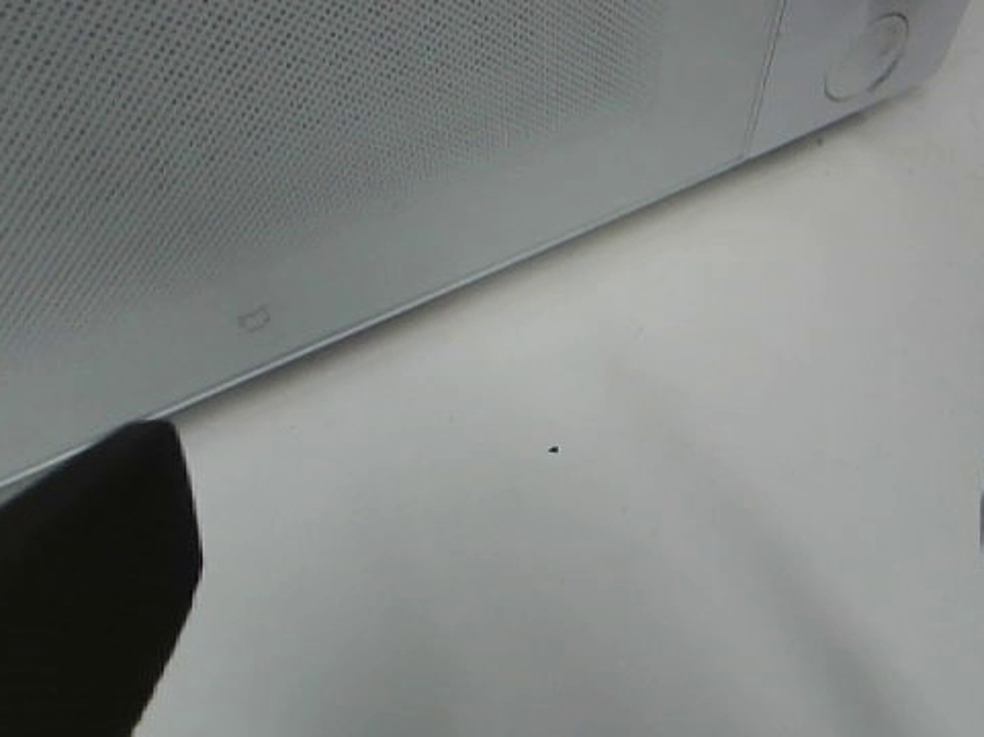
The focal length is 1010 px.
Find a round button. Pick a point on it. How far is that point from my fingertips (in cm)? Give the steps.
Where the fingertips would meet: at (592, 515), depth ~ 12.1 cm
Round button: at (872, 54), depth ~ 35.3 cm
Forward = object depth - fingertip depth = 35.3 - 12.1 = 23.2 cm
Right of the fingertips ~ 9.7 cm
Down from the fingertips ~ -10.0 cm
Straight-line distance = sqrt(forward**2 + right**2 + down**2) = sqrt(23.2**2 + 9.7**2 + (-10.0)**2) = 27.1 cm
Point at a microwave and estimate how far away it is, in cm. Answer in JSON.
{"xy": [295, 68], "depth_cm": 22.3}
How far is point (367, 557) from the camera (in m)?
0.29
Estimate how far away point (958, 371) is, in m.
0.33
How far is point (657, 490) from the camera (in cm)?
30.1
